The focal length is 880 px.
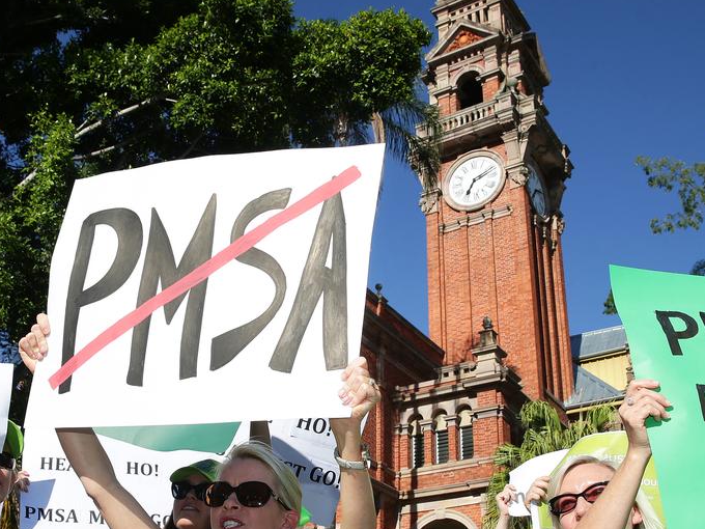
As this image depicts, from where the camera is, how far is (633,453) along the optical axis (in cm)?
229

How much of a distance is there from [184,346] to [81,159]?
7522 mm

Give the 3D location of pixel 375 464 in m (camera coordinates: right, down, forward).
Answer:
(0.73, 6.37, 27.81)

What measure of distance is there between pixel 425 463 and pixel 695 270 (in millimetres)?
11937

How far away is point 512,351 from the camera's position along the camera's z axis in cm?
3388

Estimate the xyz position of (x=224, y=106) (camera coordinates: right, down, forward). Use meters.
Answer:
(-1.38, -1.69, 9.38)

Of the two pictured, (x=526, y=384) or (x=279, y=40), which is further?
(x=526, y=384)

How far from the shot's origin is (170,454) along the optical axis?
16.3 ft

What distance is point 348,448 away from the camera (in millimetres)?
2262

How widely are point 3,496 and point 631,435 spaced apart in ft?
6.81

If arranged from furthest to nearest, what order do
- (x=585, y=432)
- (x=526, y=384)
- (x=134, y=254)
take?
(x=526, y=384)
(x=585, y=432)
(x=134, y=254)

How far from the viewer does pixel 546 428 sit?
19350 millimetres

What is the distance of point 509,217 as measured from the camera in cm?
3487

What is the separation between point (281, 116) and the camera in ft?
32.3

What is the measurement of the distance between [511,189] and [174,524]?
32311 millimetres

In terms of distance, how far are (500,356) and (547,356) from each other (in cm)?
667

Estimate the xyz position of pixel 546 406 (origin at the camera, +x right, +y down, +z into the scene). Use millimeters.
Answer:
(4476, 3274, 20391)

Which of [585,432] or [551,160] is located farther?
[551,160]

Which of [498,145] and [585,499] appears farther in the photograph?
[498,145]

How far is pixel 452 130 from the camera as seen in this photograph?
119 feet

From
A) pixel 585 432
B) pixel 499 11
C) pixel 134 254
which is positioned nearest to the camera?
pixel 134 254

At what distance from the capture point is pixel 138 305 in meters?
2.66

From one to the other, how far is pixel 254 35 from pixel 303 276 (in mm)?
7720
